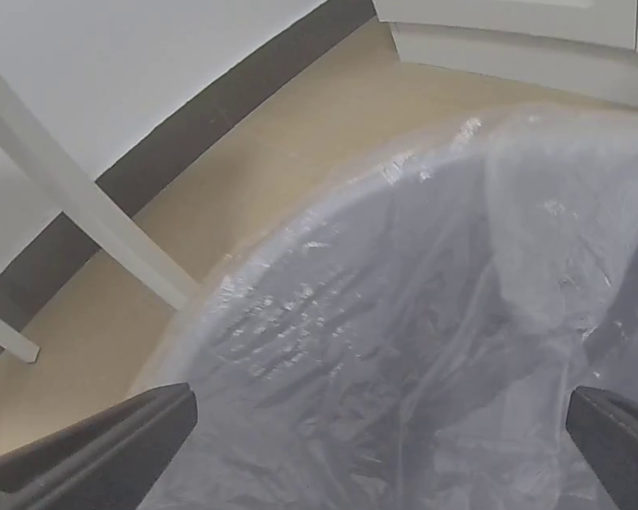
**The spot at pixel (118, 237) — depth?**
about 33.1 cm

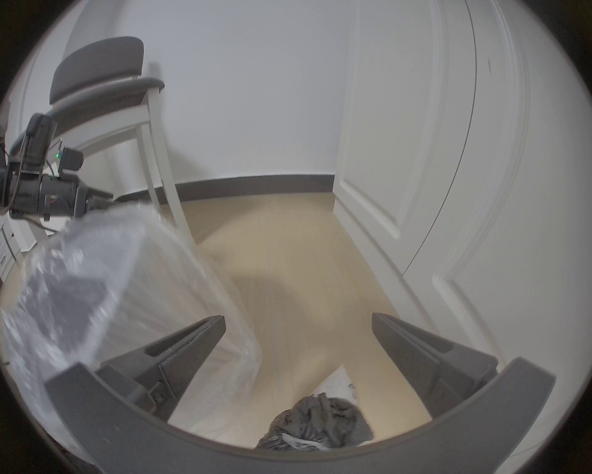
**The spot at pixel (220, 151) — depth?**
about 58.8 cm

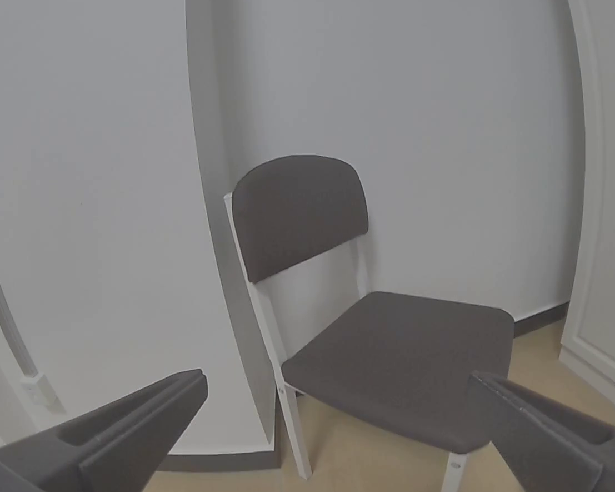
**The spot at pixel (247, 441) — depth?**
about 67.0 cm

